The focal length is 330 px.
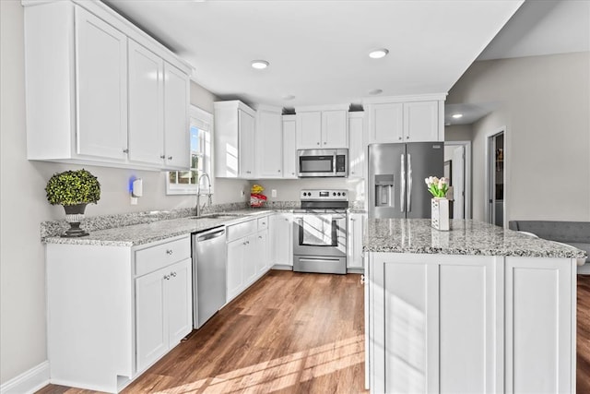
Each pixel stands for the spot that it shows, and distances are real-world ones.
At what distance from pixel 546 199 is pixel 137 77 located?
202 inches

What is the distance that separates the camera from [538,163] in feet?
15.1

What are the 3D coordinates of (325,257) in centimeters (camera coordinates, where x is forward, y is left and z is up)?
(466, -43, -85)

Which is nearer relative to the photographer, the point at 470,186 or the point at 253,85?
the point at 253,85

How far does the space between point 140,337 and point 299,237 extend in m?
2.91

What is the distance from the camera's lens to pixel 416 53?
3.09 meters

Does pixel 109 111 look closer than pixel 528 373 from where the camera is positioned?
No

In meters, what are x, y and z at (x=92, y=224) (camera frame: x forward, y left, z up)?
(2.33, 1.41, -0.19)

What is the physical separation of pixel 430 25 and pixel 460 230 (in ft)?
5.16

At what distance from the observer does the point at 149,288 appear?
2.08 metres

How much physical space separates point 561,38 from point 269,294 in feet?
14.8

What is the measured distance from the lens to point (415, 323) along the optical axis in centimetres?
172

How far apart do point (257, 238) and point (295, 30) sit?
95.7 inches

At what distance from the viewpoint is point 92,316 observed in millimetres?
1958

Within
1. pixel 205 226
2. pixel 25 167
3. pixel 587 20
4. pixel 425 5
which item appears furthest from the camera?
pixel 587 20

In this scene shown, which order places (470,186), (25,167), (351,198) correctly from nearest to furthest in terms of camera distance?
(25,167), (351,198), (470,186)

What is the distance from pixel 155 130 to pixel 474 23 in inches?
101

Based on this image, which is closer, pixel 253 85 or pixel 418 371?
pixel 418 371

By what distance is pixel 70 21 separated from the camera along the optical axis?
1.87 metres

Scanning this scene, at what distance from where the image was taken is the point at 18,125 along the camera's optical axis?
189 centimetres

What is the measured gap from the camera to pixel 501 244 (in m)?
1.72

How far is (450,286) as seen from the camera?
1.69m

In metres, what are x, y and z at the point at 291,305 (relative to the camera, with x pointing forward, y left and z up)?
(3.38, 0.03, -1.10)
